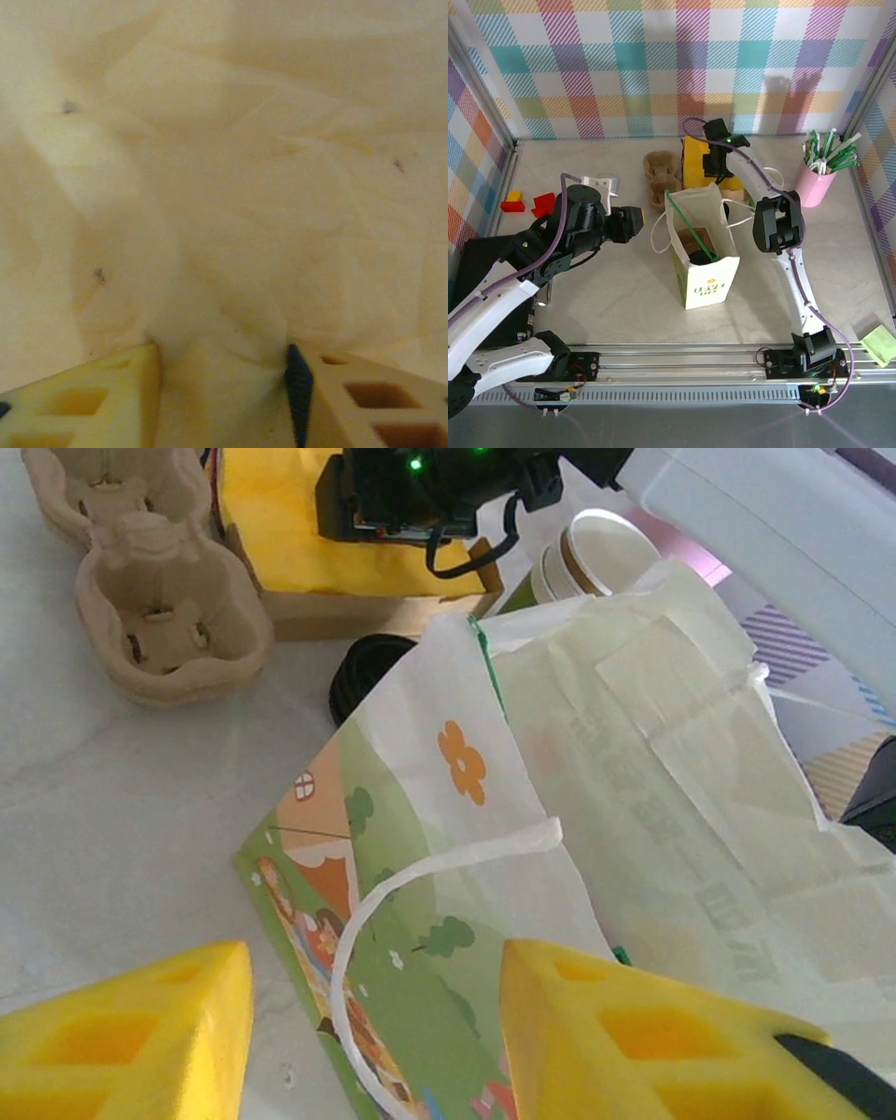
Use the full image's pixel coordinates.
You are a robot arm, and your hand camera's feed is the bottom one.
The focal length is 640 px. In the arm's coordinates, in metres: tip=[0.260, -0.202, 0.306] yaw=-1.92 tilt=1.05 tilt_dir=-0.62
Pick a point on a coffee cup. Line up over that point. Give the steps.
Coffee cup: at (596, 545)
Spot straight below the gripper: (129, 1068)
Offset right in the picture ≈ 0.234 m
Offset up in the picture ≈ 0.320 m
Picture right, in the arm's axes = (cos(yaw), sin(yaw)) = (cos(-1.92), sin(-1.92)) = (-0.342, -0.940)
Picture up, in the arm's axes = (-sin(yaw), cos(yaw)) = (0.940, -0.342)
Move = offset right × picture right + offset up × picture up = 0.234 × (-0.342, -0.940) + 0.320 × (0.940, -0.342) = (0.221, -0.329) m
Goal = tip + move = (0.260, -0.202) + (0.221, -0.329) = (0.481, -0.531) m
Distance to move = √(0.221² + (-0.329)²) = 0.396 m
Lined up already (within 0.02 m)? 0.396 ≥ 0.02, so no
